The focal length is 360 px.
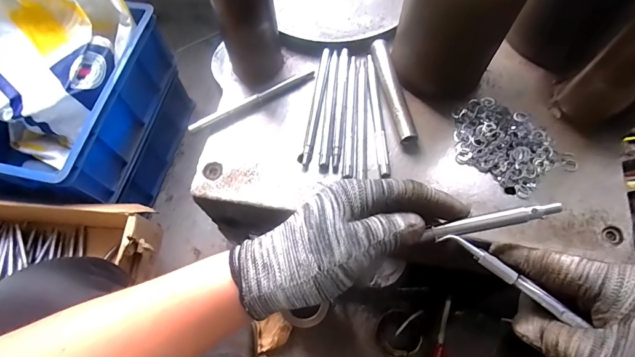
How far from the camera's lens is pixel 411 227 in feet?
0.82

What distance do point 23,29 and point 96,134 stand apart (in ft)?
0.92

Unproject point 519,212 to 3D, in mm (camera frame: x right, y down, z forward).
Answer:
(142, 24, 254)

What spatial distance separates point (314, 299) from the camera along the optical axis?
0.24 meters

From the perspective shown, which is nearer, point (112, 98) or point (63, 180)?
point (63, 180)

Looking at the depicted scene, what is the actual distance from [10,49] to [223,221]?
0.56 m

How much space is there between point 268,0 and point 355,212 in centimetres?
25.2

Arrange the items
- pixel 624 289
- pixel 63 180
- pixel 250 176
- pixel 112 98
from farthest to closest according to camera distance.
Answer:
pixel 112 98 > pixel 63 180 > pixel 250 176 > pixel 624 289

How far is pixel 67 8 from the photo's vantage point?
696 mm

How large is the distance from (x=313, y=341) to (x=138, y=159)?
0.53 m

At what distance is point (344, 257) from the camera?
22.9 cm

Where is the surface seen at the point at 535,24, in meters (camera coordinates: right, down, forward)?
(0.261, -0.185, 0.433)

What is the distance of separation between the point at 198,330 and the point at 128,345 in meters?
0.04

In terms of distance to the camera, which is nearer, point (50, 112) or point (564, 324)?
point (564, 324)

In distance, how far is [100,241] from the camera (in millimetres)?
694

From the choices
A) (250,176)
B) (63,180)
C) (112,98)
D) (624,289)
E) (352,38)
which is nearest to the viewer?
(624,289)

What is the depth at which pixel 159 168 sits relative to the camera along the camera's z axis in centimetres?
86.6

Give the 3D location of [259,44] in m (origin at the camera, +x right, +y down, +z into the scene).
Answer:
(-0.064, -0.150, 0.403)

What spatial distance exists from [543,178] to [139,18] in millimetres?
755

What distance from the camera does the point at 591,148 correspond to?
402 mm

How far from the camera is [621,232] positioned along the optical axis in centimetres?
36.6

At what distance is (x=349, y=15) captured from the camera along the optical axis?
1.520 feet
